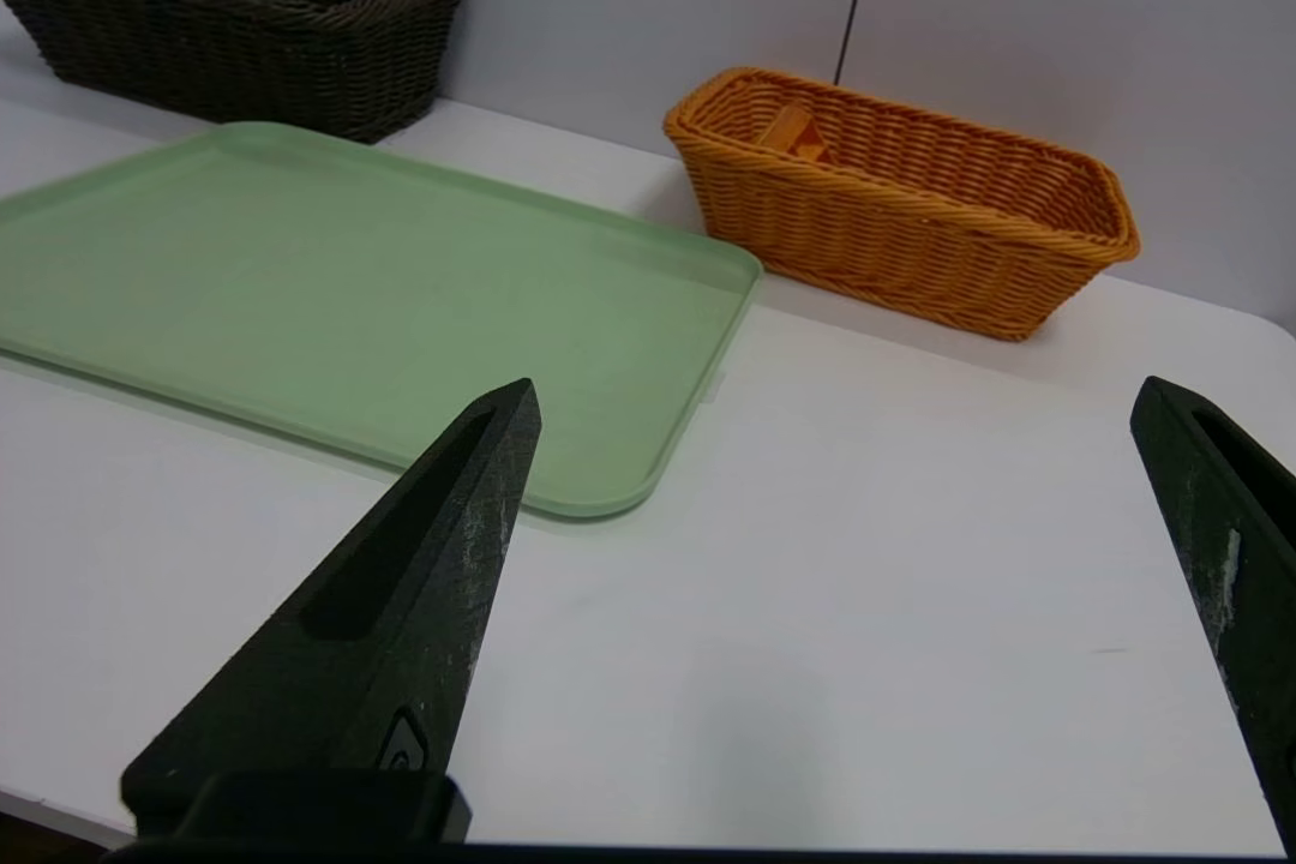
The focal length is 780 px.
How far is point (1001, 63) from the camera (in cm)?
56.0
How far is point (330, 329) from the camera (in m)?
0.38
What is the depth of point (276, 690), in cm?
6.6
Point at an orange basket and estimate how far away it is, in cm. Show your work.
Location: (952, 253)
Opposite edges: (672, 143), (1108, 266)
Size in the image = √((1108 - 672)² + (266 - 143)²) = 453 px
Physical size ≈ 25.9 cm
Depth = focal length · physical size / size in the image = 780 · 25.9 / 453 = 44.6 cm
